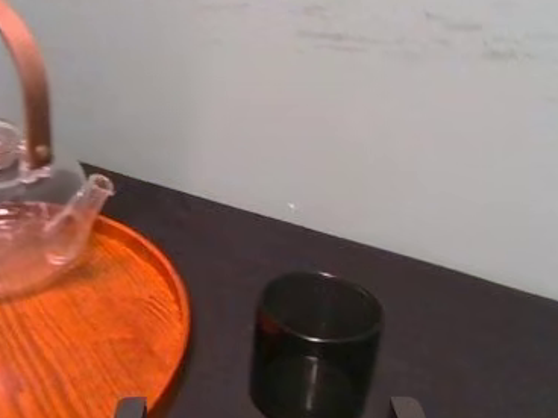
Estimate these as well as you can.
[request] Measured from the camera, is point [513, 338] farther than point [217, 117]? Answer yes or no.
[reply] no
[request] Find the difference in distance from the camera, point [43, 11] versus point [328, 252]. (Unit: mm) Number only.
[reply] 109
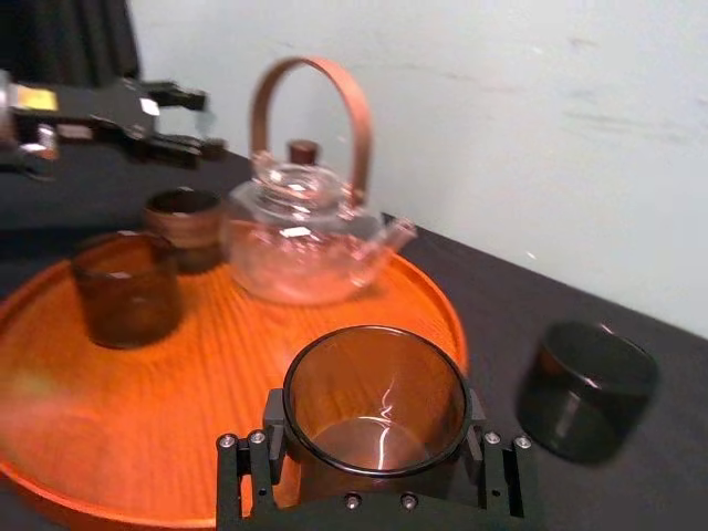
[request] Measured from the camera, is point [530, 301] farther than point [272, 379]? Answer yes or no.
[reply] yes
[request] Find the difference in distance from the camera, point [677, 298] versus point [596, 381]. (Unit: mm) Number only.
[reply] 175
